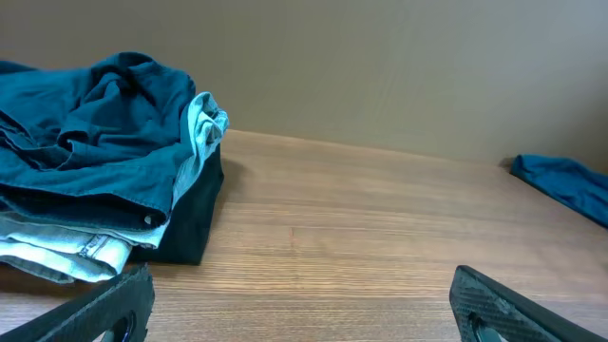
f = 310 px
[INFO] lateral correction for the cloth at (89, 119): left
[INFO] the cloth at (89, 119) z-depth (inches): 12
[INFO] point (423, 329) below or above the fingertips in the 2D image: below
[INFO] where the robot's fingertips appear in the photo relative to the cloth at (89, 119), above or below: below
